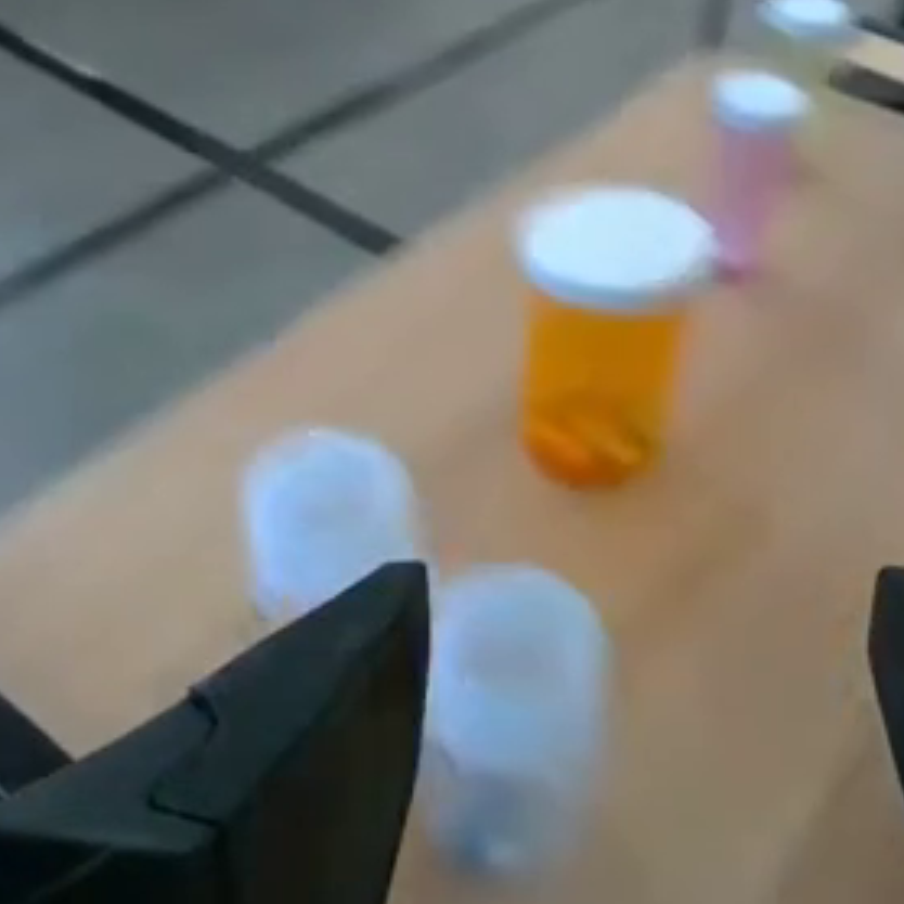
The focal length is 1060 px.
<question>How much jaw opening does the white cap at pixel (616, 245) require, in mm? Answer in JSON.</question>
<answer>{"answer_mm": 46}</answer>
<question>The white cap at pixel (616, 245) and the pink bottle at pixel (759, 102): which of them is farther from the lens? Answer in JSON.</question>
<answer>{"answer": "pink bottle"}</answer>
